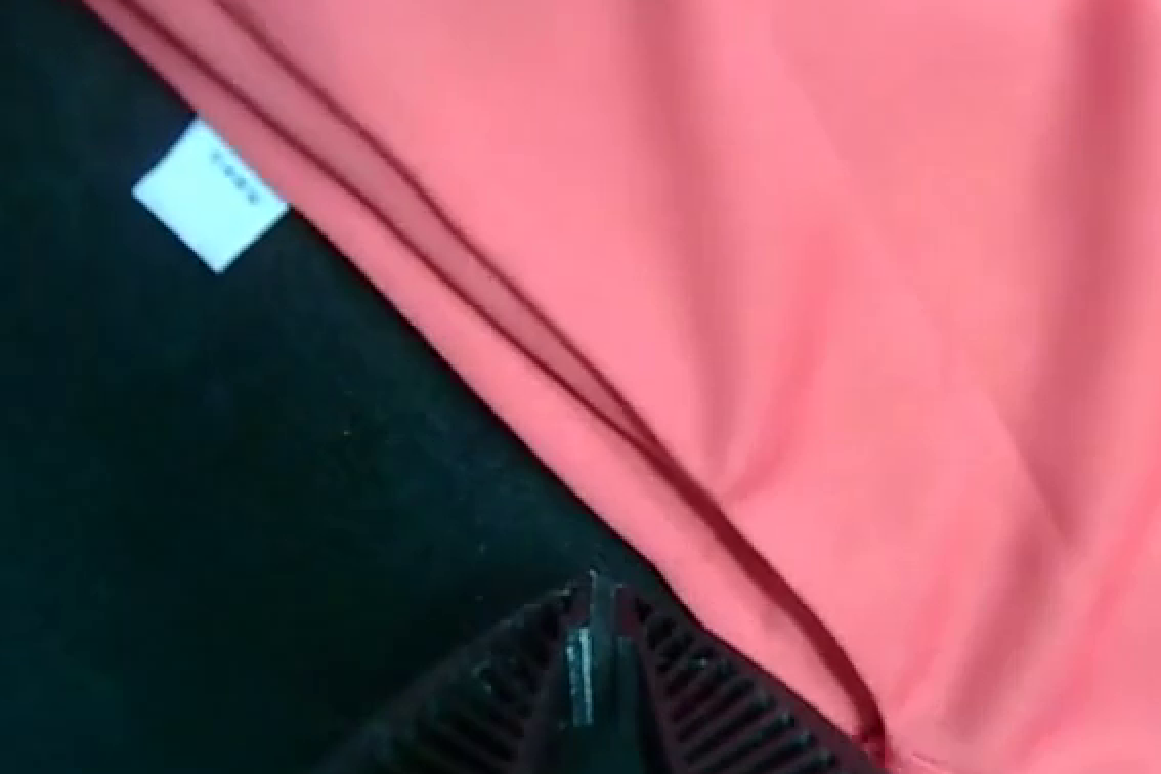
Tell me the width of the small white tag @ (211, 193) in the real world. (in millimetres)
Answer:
About 18 mm across.
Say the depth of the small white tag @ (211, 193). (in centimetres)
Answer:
Somewhere near 14.4 cm.
